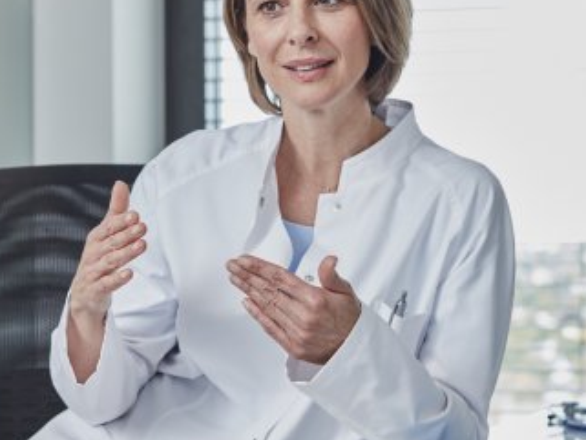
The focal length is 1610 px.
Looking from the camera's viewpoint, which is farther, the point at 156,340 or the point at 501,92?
the point at 501,92

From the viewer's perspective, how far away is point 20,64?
366cm

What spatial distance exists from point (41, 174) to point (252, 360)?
0.57 meters

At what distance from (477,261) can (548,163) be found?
5.11 ft

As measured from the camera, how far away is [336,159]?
2.25m

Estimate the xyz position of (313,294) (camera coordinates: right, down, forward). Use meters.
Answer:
(0.02, 0.08, 1.79)

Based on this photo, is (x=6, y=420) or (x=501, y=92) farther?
(x=501, y=92)

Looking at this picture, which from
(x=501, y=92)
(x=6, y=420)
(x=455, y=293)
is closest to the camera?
(x=455, y=293)

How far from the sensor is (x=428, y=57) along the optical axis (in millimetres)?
3621

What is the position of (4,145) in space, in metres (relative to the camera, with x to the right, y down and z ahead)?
(-0.66, -0.17, 3.66)

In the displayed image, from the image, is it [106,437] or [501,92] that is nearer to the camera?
[106,437]

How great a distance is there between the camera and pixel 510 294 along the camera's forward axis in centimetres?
208

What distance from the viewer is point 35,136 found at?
3.46m

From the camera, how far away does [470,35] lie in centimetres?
361

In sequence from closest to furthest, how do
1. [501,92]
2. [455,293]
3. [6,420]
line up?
[455,293]
[6,420]
[501,92]

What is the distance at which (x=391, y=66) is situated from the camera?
90.0 inches

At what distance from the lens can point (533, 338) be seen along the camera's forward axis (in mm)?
3620

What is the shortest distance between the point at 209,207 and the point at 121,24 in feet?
4.34

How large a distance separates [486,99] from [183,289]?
1.54 m

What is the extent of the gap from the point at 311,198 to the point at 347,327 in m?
0.45

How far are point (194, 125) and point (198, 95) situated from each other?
7cm

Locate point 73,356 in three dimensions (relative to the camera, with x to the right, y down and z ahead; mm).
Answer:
(-294, 184, 2142)

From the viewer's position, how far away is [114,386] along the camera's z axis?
83.3 inches
